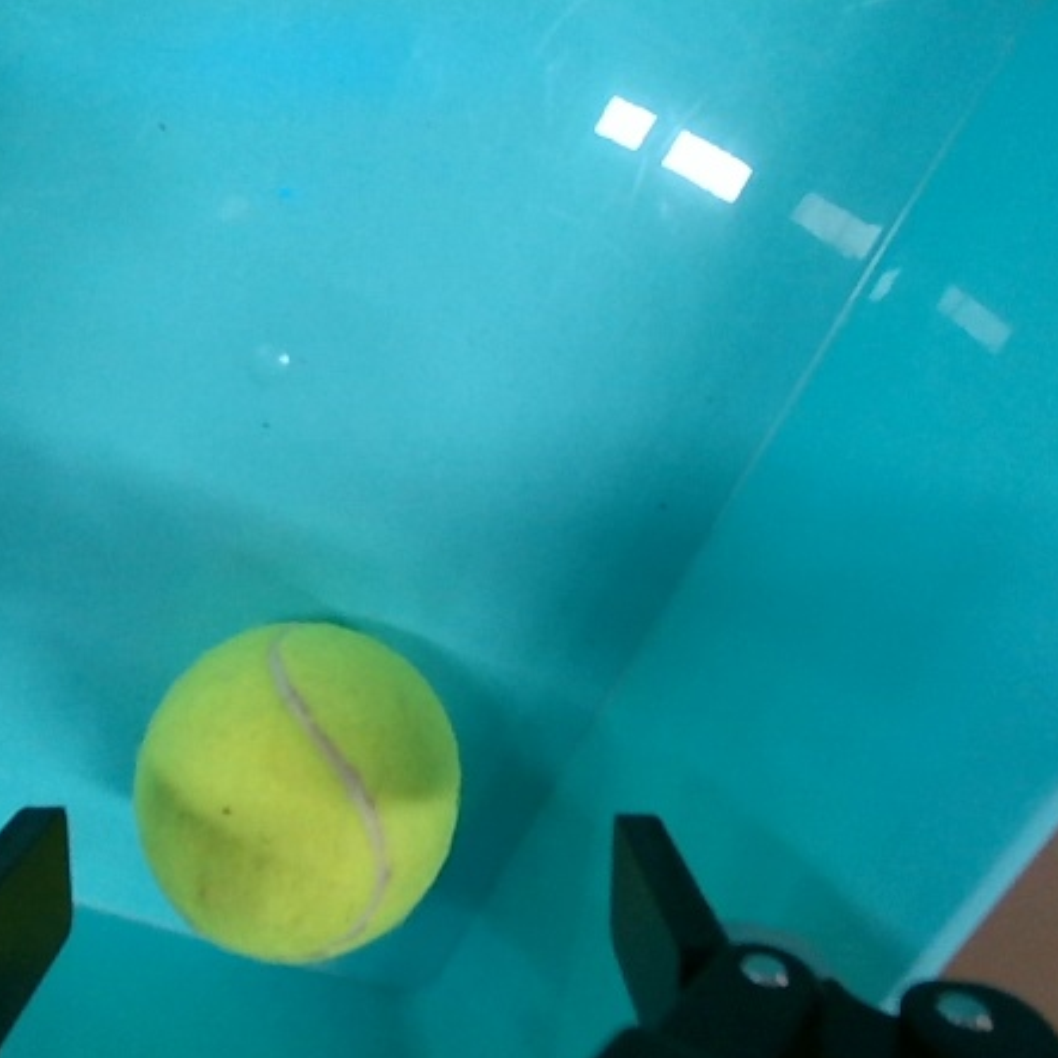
Q: Keeping the blue bin at <638, 321> where it is, which way must the yellow-green tennis ball be moved to reach it, right or left?
A: Right
Q: To place the blue bin at <638, 321> at the yellow-green tennis ball, would a person move it down or up in the picture?
A: Down
Q: Check this for me: is the yellow-green tennis ball narrower than 0.12 m? (Y/N)
A: Y
